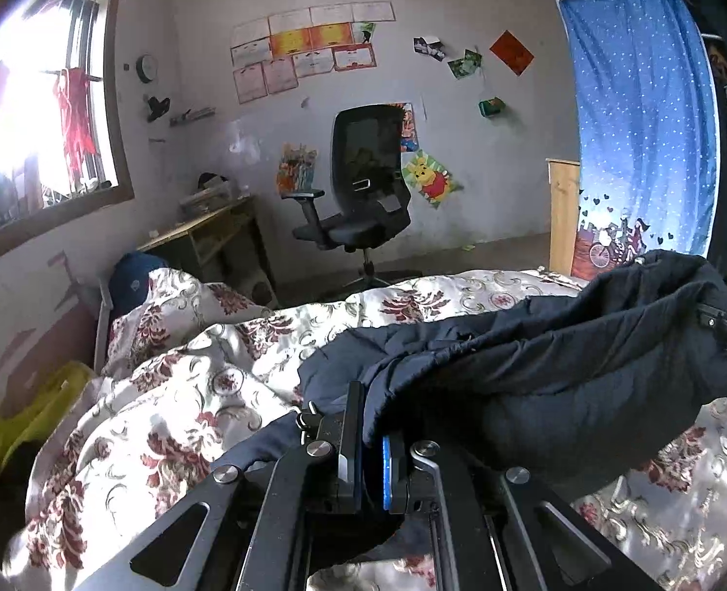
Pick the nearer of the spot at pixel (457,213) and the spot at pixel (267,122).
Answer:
That's the spot at pixel (267,122).
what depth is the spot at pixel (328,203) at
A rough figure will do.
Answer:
Its depth is about 1.9m.
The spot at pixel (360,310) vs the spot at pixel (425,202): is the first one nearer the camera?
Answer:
yep
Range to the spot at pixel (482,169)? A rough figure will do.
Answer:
1.9m.
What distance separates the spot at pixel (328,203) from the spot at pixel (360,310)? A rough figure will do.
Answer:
Looks like 1.4m.
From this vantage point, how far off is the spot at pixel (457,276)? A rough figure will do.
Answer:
The camera is 0.7m from the spot at pixel (457,276).
